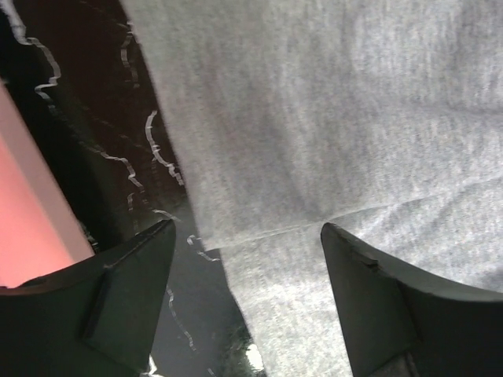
Question: What's the fingertip-to-target distance if the target is the grey cloth seen at (313, 111)? Give it in mm. Leave out the unit.
Answer: 64

